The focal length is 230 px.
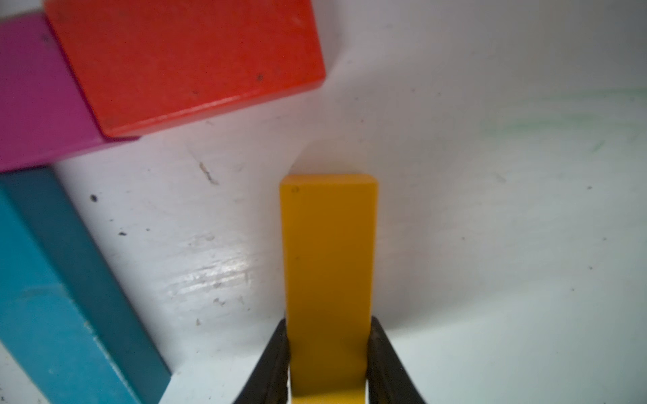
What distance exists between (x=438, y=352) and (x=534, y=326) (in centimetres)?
4.5

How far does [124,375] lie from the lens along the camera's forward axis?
3.11 inches

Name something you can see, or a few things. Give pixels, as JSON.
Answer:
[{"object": "golden-yellow plank", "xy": [328, 245]}]

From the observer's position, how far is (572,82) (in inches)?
2.96

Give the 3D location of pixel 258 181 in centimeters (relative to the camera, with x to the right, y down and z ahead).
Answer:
(-2.2, -0.6, 7.7)

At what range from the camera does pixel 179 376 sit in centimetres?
9.8

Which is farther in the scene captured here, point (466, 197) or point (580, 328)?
point (580, 328)

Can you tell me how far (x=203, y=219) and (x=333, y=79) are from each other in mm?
61

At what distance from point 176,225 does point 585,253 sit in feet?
0.53

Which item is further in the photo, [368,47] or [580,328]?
[580,328]

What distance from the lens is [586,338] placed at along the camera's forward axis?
107 millimetres

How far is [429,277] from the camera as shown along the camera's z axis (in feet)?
0.30

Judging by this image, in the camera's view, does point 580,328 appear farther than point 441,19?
Yes

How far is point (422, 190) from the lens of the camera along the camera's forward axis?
82mm

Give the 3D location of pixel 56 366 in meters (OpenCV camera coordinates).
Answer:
(-0.088, 0.051, 0.075)

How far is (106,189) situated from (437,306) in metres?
0.13

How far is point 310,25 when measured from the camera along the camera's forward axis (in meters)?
0.06

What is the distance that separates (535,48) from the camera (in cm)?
7.2
